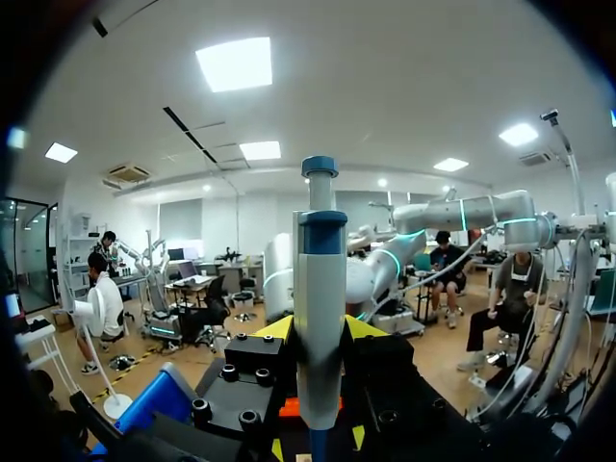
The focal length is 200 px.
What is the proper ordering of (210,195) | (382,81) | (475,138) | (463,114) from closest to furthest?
(382,81) → (463,114) → (475,138) → (210,195)

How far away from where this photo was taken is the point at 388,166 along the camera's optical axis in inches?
152.19

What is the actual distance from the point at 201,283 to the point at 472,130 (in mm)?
4121

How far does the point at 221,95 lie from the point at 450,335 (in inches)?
143.12

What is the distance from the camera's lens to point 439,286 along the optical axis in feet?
7.638

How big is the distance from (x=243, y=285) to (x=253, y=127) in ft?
8.001

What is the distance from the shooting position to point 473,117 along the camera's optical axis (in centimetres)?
166.4

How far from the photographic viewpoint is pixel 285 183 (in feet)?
14.860

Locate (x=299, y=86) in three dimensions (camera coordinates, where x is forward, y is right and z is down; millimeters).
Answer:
(1535, -168, -1475)

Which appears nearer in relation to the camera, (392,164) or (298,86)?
(298,86)

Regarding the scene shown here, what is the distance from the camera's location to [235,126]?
6.919 ft

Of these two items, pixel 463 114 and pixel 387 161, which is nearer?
pixel 463 114

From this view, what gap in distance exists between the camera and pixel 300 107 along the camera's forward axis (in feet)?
6.268

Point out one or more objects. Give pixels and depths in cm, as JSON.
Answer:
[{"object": "pipette", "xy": [320, 260], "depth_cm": 9.2}]

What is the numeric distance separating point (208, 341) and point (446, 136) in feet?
14.099

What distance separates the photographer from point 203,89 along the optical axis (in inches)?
50.17

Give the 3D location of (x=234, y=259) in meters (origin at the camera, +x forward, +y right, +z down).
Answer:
(4.403, -1.899, 0.427)

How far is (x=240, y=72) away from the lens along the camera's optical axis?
3.804 feet
